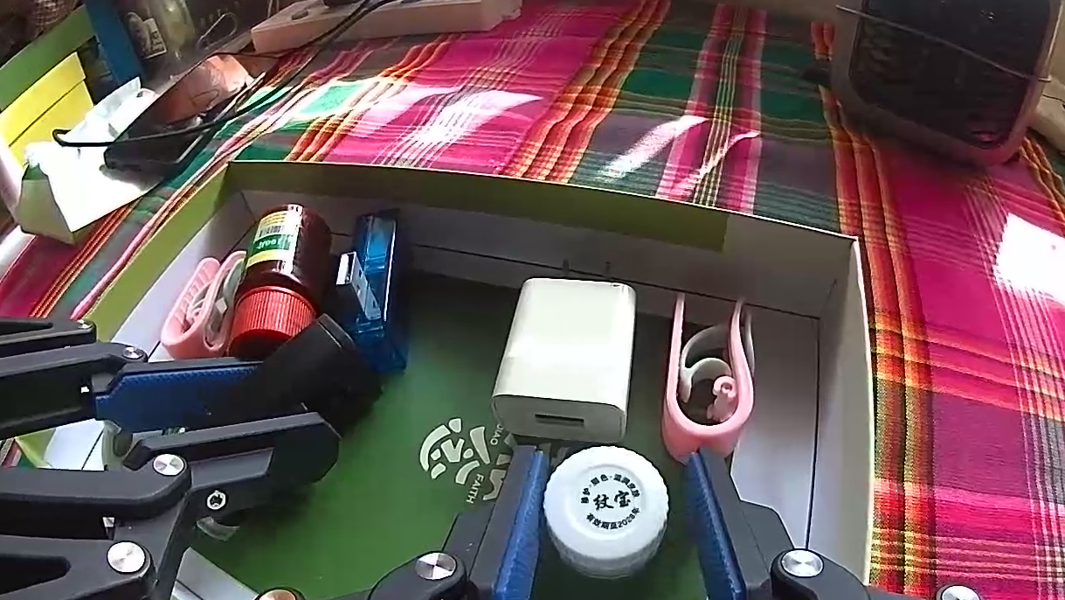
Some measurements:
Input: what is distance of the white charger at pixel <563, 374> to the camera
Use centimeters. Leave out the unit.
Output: 13
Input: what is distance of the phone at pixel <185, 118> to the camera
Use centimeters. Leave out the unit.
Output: 26
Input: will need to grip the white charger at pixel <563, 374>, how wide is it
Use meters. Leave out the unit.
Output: 0.03
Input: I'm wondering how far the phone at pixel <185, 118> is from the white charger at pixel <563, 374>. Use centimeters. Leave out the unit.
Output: 34
